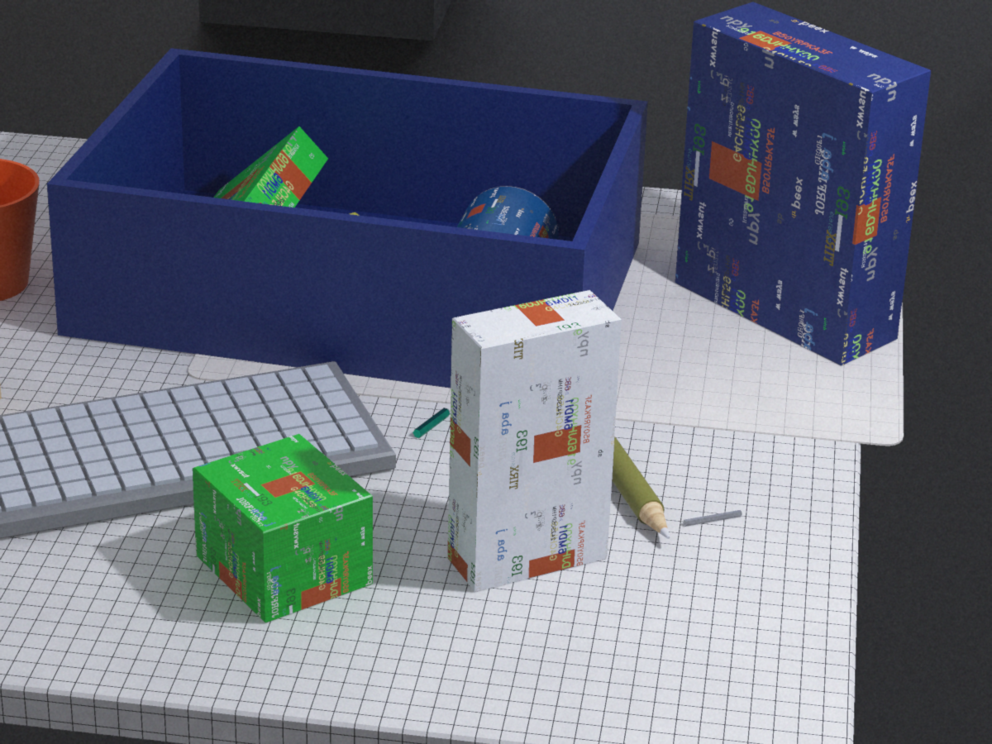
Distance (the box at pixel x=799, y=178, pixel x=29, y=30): 284 cm
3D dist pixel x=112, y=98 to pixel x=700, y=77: 244 cm
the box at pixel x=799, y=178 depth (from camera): 169 cm
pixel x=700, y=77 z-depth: 173 cm
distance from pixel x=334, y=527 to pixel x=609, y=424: 18 cm
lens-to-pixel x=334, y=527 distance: 143 cm
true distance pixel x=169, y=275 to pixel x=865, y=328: 50 cm
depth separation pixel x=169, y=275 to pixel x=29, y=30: 260 cm
